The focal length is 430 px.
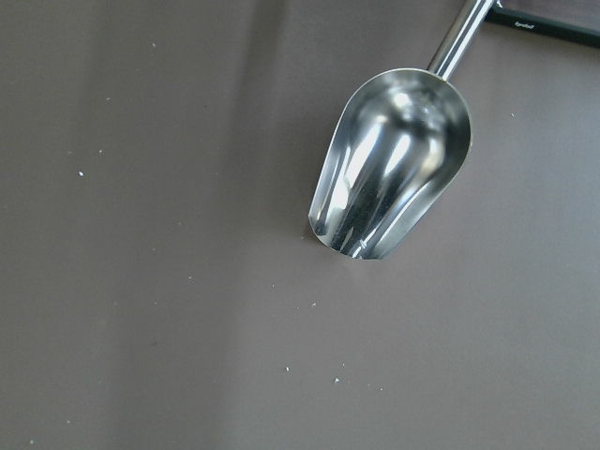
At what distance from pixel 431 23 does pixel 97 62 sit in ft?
0.912

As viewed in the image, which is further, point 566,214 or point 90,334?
point 566,214

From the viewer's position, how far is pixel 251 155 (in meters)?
0.354

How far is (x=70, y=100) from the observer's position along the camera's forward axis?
0.347 meters

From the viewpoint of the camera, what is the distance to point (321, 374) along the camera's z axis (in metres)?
0.352

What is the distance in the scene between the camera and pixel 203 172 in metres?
0.351

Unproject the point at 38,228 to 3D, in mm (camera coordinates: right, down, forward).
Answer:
(-208, 4, 343)

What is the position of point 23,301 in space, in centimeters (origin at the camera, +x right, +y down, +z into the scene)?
(-21.8, 6.1, 34.0)

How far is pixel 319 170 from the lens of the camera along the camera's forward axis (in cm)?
35.7

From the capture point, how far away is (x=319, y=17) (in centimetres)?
36.0

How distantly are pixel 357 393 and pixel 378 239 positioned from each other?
0.418ft

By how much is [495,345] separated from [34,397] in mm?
373

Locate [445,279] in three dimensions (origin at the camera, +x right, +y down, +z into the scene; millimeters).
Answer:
(120, 47, 360)

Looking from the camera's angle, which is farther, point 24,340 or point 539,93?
point 539,93

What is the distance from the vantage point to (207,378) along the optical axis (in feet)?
1.137

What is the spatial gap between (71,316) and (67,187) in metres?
0.102

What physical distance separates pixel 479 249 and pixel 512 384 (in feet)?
0.380

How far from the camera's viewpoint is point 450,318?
359mm

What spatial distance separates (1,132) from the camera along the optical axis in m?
0.343

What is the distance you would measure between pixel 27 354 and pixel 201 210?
17.6cm
